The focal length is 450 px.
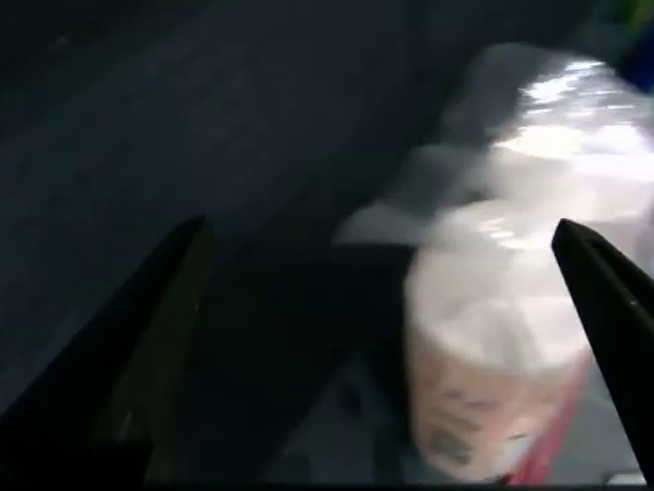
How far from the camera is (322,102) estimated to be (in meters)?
0.42

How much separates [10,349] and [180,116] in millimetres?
202

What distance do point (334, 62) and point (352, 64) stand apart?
0.02m

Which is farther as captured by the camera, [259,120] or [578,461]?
[259,120]

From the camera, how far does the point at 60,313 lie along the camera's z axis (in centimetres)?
33.1

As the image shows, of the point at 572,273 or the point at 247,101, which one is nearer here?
the point at 572,273

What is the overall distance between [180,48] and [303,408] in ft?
0.92

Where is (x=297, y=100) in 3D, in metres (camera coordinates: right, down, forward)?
(-0.025, -0.130, 0.407)

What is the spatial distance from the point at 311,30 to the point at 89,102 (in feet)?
0.65

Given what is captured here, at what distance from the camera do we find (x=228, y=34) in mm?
354

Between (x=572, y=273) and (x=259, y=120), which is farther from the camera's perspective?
(x=259, y=120)

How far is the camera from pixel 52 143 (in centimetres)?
30.0

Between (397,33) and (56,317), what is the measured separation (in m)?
0.40

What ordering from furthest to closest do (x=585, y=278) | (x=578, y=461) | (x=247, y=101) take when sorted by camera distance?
(x=247, y=101) → (x=578, y=461) → (x=585, y=278)

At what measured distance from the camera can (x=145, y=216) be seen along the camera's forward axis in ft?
1.15

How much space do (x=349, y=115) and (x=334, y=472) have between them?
1.049 ft

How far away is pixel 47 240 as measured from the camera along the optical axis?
0.31 m

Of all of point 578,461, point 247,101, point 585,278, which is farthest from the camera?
point 247,101

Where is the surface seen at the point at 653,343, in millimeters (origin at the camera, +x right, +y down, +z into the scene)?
(61, 18, 80)

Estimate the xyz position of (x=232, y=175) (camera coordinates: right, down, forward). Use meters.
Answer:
(-0.080, -0.060, 0.389)

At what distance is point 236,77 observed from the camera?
1.198 ft

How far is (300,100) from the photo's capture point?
0.41 m

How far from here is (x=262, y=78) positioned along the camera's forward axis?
0.38 metres
